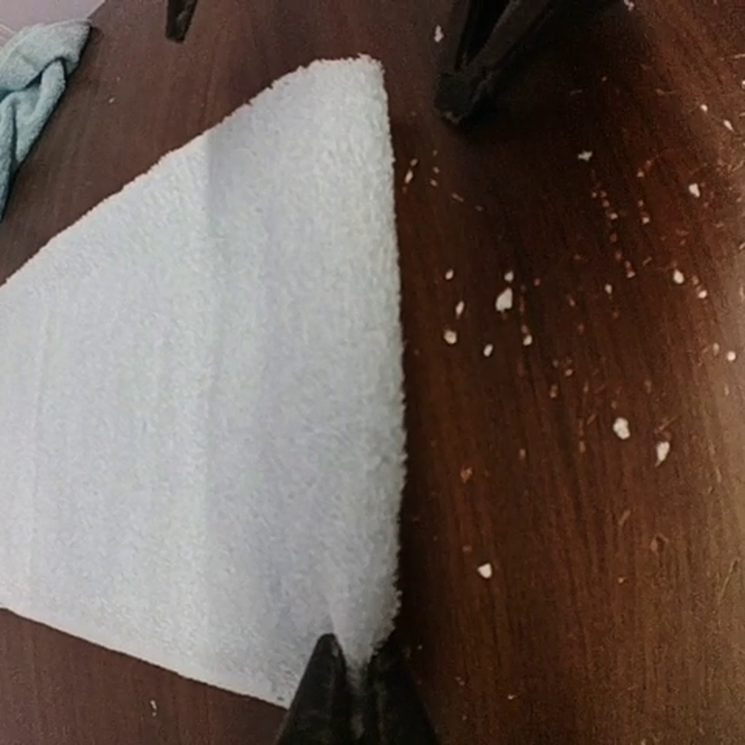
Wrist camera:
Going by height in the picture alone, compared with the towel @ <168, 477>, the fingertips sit lower.
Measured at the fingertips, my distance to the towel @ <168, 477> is 8 cm.
